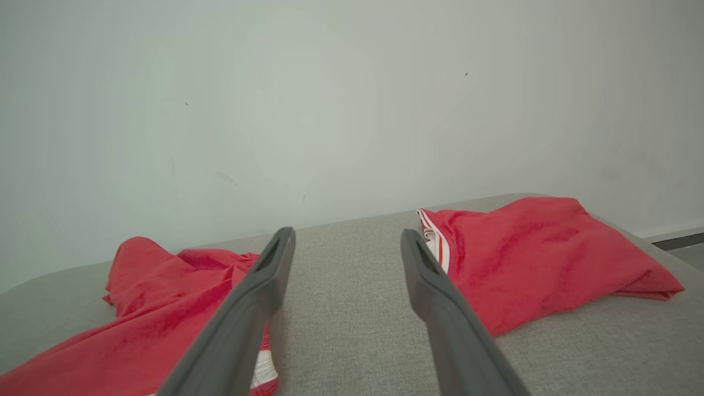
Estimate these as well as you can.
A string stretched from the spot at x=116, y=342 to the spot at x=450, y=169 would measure 22.6 inches.
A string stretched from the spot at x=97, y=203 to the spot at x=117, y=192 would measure 2.7 inches.
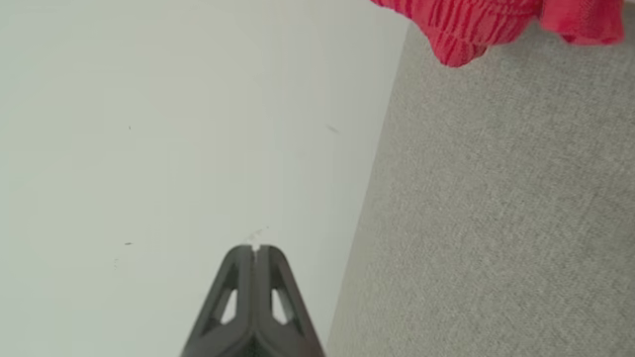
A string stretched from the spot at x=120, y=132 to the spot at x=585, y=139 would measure 14.1 inches.
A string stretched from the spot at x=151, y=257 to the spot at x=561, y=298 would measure 14.8 inches.
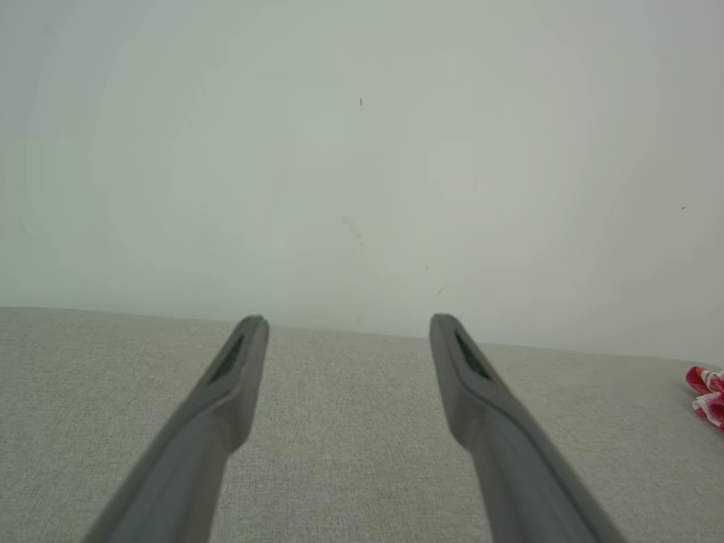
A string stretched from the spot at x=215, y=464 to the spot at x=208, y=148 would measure 18.7 inches.
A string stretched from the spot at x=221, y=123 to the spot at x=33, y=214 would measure 10.3 inches.
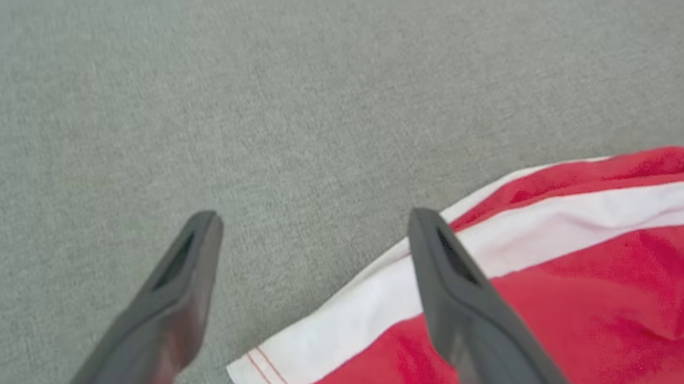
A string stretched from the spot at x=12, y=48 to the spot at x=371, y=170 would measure 8.6 inches.
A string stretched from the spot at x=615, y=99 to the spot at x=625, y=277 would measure 5.4 inches.
